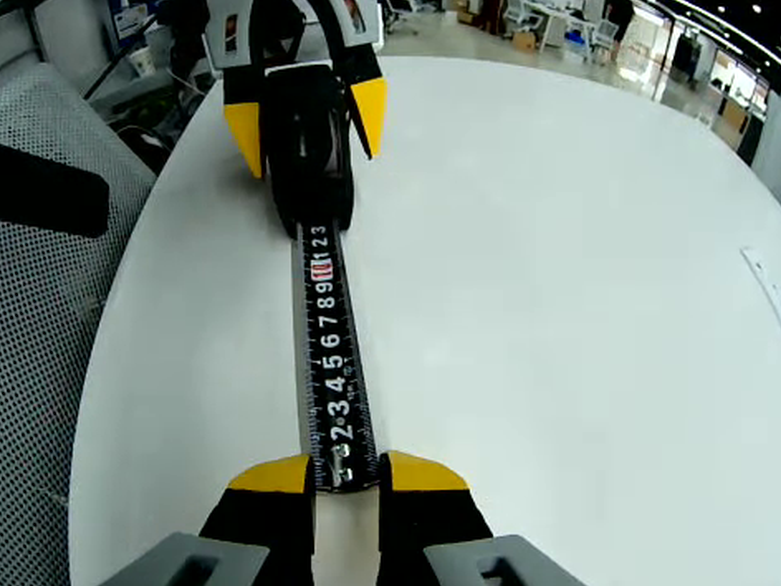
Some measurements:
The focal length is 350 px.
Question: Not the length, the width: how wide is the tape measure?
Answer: roughly 22mm

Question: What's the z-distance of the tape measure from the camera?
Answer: roughly 129mm

